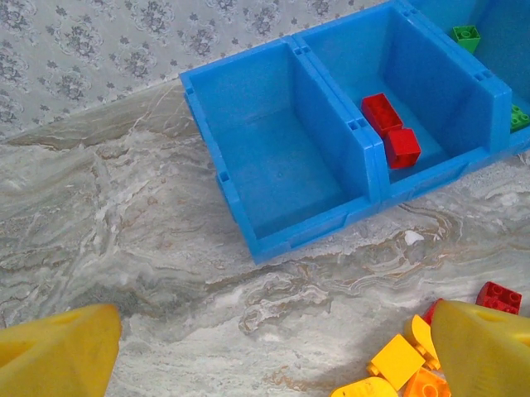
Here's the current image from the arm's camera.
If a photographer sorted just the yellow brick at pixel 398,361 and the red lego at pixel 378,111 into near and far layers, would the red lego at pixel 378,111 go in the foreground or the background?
the background
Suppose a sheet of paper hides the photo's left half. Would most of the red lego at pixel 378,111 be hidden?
no
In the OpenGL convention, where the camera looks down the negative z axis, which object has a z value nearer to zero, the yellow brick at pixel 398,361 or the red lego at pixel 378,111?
the yellow brick
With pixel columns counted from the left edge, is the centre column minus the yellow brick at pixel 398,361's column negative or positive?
negative
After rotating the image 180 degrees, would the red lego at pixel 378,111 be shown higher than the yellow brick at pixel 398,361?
no
